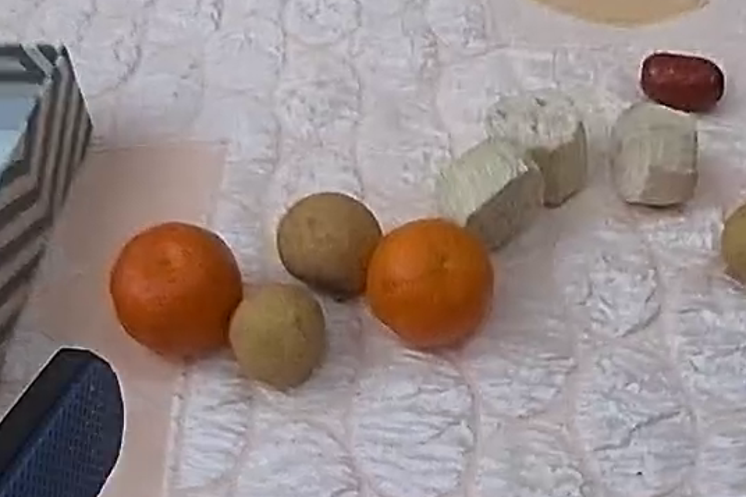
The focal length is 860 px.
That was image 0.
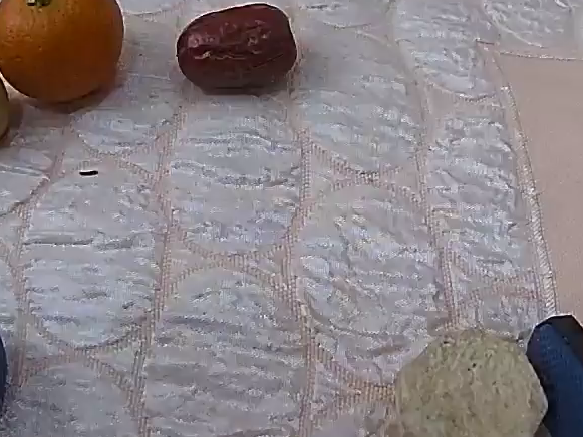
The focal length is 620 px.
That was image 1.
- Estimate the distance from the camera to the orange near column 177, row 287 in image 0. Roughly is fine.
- 8 inches
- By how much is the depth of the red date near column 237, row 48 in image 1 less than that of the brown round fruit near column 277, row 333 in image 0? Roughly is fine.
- 2 inches
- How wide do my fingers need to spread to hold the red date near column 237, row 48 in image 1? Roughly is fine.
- 1 inch
